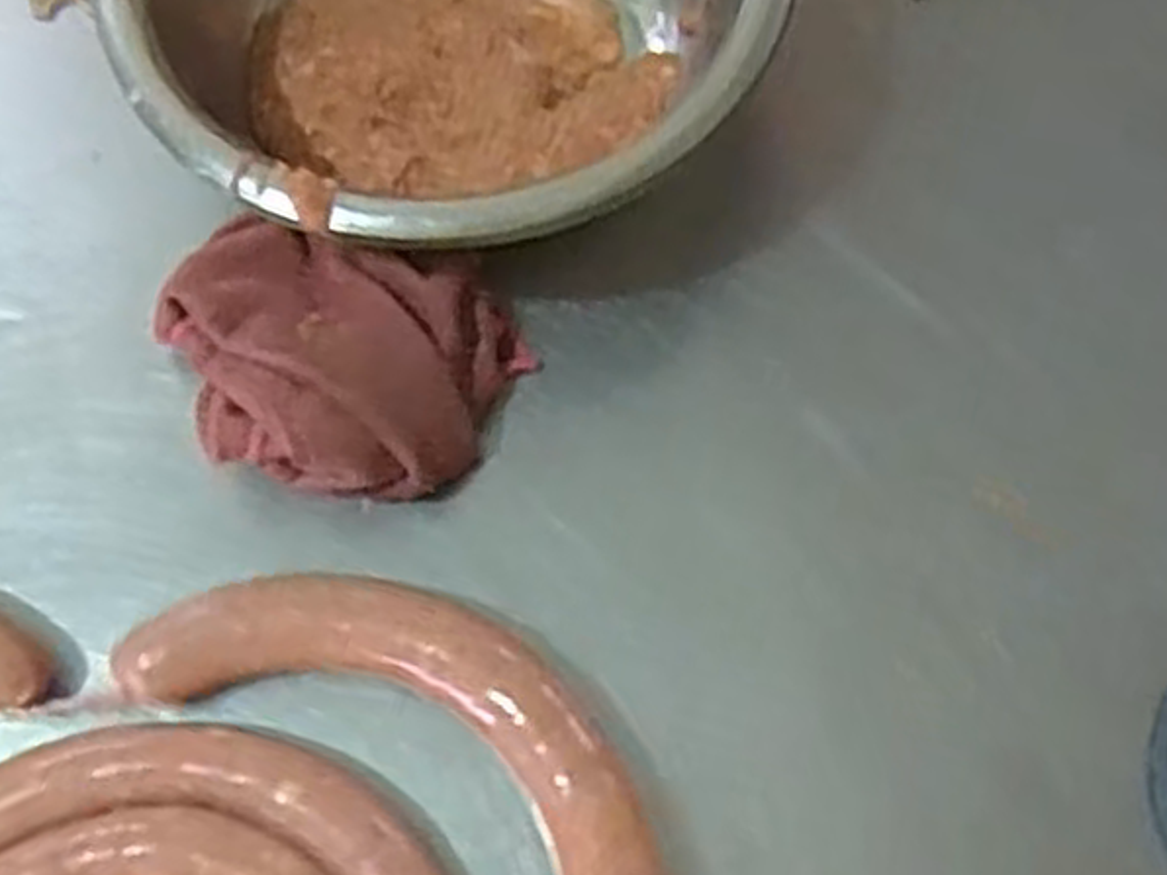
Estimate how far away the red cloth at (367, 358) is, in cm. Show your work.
Edges: (162, 285), (535, 367)
Physical size ≈ 16.3 cm
Size in pixels = √((535 − 162)² + (367 − 285)²) = 382 px
Focal length ≈ 1370 px
Distance from the camera = focal length × physical size ÷ size in pixels = 1370 × 16.3 ÷ 382 = 58.5 cm
